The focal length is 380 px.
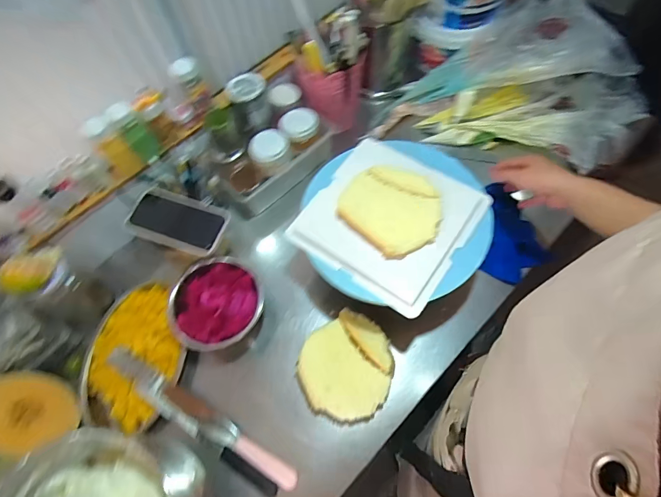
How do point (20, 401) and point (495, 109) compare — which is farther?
point (495, 109)

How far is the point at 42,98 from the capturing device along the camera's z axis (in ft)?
1.777

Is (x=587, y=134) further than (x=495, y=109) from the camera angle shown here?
No

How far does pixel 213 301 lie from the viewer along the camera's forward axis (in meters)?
0.597

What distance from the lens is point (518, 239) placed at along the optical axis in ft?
2.272

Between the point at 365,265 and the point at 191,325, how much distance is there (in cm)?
29.0

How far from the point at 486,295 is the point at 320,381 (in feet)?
1.205

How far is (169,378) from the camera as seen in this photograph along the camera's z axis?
2.036 ft

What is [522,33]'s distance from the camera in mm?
766

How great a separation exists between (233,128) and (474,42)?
21.28 inches

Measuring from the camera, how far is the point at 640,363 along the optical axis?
0.593 ft

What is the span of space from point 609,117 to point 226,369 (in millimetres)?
894

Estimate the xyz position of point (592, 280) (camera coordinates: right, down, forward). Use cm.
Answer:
(18.1, 2.2, 26.1)

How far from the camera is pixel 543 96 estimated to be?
81.2 cm

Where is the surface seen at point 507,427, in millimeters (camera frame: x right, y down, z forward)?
(113, 114, 241)

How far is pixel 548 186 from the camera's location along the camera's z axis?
53.8 cm

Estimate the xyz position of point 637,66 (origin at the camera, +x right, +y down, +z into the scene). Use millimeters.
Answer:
(555, -328, 685)

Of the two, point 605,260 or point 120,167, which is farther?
point 120,167

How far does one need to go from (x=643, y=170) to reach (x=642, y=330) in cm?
185.9

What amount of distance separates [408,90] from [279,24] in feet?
1.027

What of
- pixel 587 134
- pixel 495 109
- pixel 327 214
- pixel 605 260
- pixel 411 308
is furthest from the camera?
pixel 495 109

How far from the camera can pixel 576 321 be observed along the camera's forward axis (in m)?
0.243

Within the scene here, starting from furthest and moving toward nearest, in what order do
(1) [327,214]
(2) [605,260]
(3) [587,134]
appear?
(3) [587,134], (1) [327,214], (2) [605,260]
